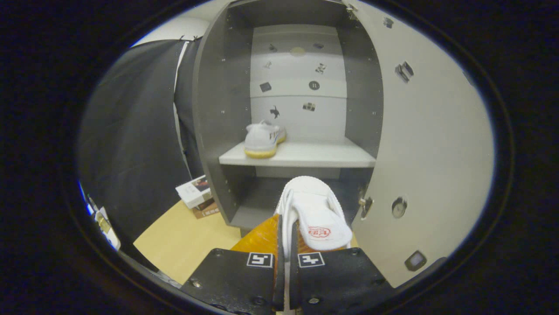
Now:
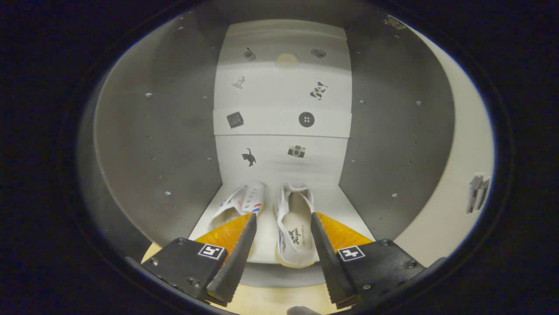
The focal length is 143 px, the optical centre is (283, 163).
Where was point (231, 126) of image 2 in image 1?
[263, 91]
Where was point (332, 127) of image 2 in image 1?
[333, 90]
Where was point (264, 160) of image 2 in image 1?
[286, 113]
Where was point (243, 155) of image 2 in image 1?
[271, 111]
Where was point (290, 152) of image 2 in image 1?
[304, 107]
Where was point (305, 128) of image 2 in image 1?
[314, 91]
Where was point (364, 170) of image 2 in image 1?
[356, 113]
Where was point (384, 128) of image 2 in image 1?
[360, 80]
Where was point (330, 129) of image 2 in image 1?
[332, 91]
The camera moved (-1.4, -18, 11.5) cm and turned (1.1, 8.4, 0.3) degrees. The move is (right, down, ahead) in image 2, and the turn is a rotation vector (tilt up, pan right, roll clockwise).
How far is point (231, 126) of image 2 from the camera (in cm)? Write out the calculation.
Same point in image 1: (263, 91)
Lens distortion: too large to triangulate
Depth: about 31.9 cm
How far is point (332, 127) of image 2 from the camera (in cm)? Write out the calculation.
Same point in image 1: (333, 90)
Lens distortion: too large to triangulate
Depth: about 32.8 cm
